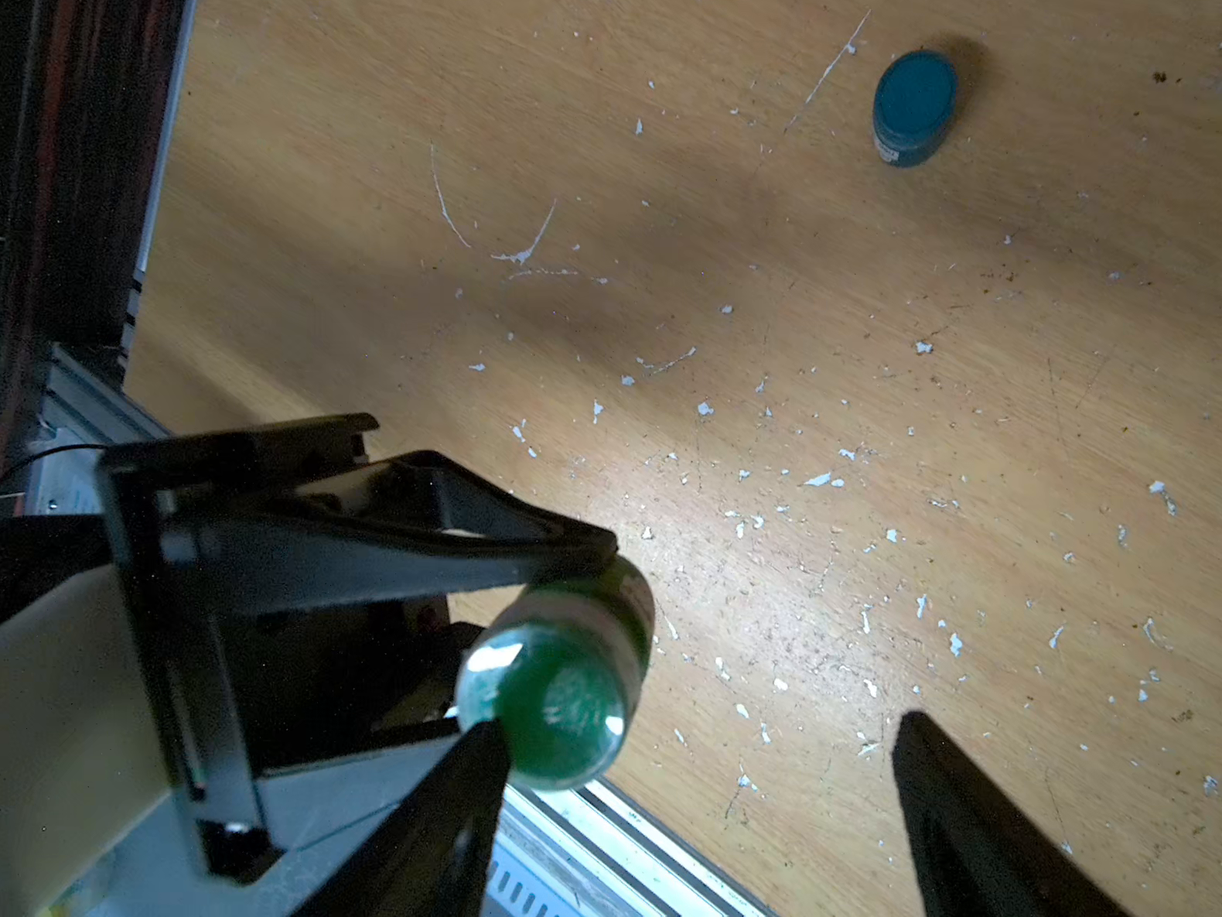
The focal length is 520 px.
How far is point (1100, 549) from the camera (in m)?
0.25
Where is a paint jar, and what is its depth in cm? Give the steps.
Pixel: (912, 99)
Opposite edges: (874, 98), (950, 117)
Size in the image = sqrt((950 - 874)**2 + (117 - 98)**2) = 78 px
Actual size ~ 3.2 cm
Distance = focal length * actual size / size in the image = 520 * 3.2 / 78 = 21.3 cm
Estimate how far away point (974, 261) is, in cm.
24.8
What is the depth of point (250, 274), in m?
0.39
